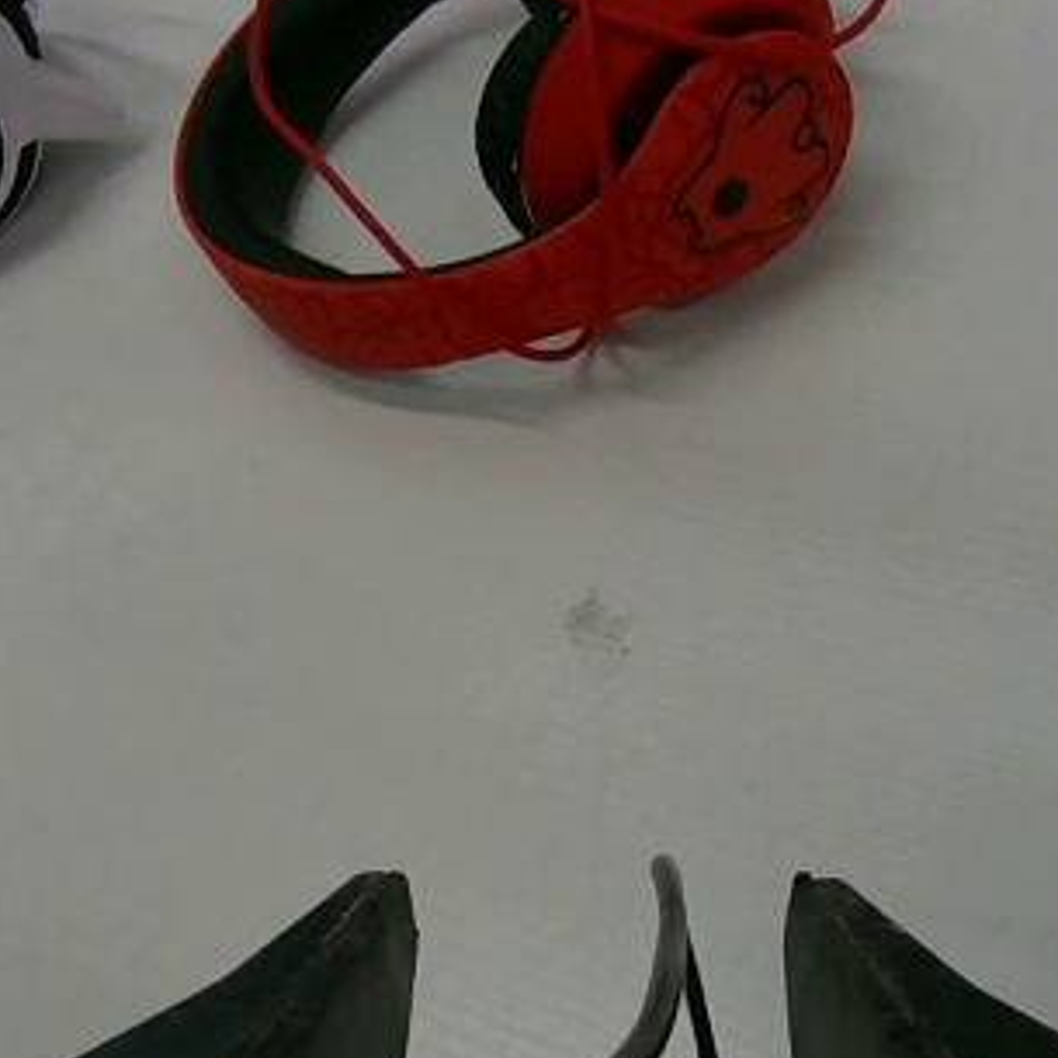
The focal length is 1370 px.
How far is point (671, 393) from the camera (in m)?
0.346
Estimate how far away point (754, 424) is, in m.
0.335
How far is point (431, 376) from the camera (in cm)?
36.6
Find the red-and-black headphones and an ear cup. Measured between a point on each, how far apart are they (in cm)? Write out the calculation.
Red-and-black headphones: pixel (660, 140), depth ≈ 29.7 cm
Ear cup: pixel (501, 130), depth ≈ 32.3 cm
Gap in the image plane ≈ 3.9 cm
Depth gap = 32.3 - 29.7 = 2.6 cm
Straight-line distance = √(gap in the image plane² + depth gap²) = √(3.9² + 2.6²) = 4.7 cm
